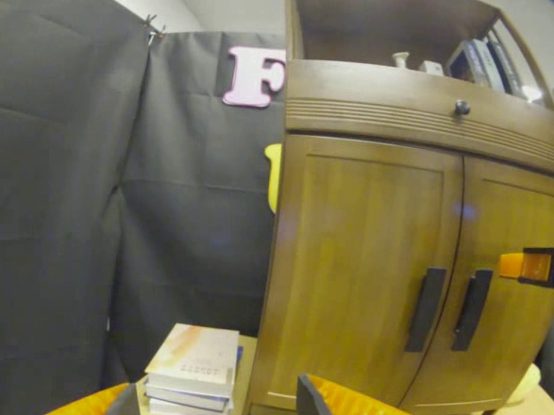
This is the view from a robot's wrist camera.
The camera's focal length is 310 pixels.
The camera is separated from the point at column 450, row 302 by 432 millimeters.
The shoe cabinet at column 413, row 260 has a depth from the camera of 445 millimeters.
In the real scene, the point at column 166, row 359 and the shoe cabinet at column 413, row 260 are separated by 542 millimeters, point to point.
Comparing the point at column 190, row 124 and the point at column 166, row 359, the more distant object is the point at column 190, row 124.
